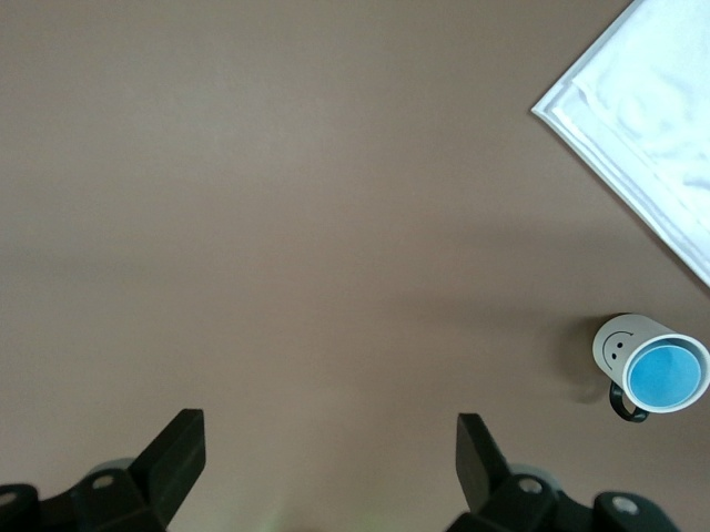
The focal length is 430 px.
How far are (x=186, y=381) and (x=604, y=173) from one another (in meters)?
0.63

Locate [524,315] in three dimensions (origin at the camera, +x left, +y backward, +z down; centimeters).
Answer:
(-22.3, -57.7, 6.0)

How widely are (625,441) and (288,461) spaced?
485 millimetres

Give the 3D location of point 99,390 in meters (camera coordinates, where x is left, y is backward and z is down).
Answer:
(0.379, -0.624, 0.176)

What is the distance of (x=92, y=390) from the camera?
2.047ft

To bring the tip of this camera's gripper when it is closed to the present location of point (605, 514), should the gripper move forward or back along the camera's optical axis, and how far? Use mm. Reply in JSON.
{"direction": "back", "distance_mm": 71}

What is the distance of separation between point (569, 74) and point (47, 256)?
0.72 meters

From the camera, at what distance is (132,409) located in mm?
628

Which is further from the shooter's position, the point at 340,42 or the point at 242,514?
the point at 242,514

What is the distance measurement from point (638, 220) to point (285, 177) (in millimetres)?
456

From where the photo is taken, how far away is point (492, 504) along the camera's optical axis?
97mm

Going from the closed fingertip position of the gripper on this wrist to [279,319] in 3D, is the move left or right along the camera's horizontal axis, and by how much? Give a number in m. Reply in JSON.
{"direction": "left", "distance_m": 0.099}

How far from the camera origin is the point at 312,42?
0.52 m

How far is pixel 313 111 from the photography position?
534mm

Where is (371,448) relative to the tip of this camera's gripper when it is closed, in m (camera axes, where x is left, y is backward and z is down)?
(-0.029, -0.460, 0.197)

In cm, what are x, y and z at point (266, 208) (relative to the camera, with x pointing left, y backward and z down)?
(11.9, -56.1, -8.1)

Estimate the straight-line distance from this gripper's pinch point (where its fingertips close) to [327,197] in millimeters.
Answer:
422

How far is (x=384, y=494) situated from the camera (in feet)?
2.10

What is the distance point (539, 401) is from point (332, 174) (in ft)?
1.39

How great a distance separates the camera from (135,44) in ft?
1.72

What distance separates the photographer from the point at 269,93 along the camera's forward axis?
53.2 cm

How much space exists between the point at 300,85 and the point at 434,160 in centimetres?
19.0

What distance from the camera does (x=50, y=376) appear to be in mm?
621
